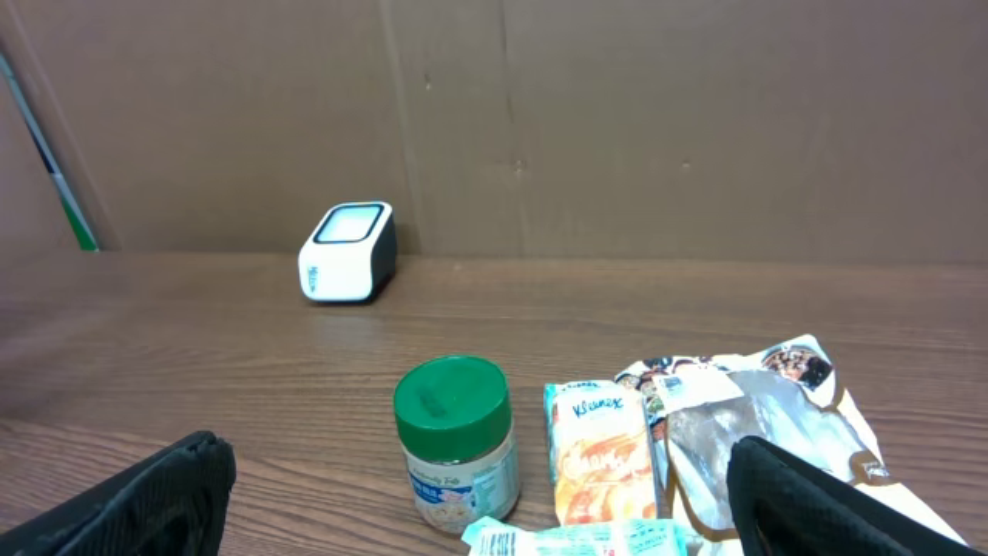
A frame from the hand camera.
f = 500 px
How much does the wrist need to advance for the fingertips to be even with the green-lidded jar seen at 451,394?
152 millimeters.
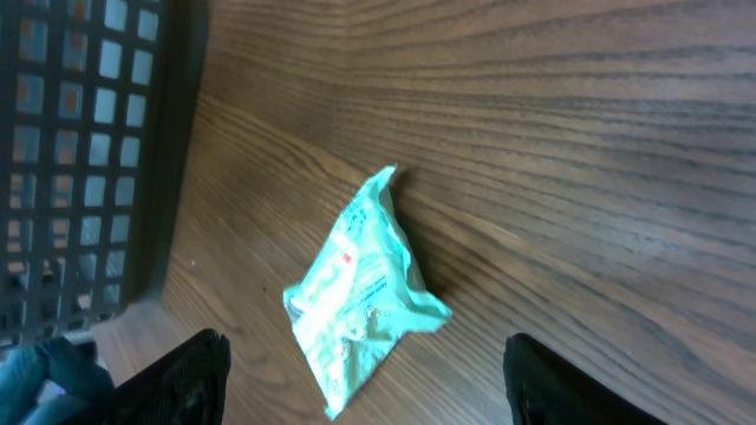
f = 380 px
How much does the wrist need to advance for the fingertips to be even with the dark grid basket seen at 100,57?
235 millimeters.
